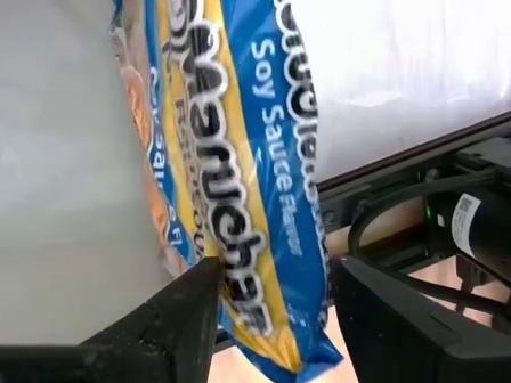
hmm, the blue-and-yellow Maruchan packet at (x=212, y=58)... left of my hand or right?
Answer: left
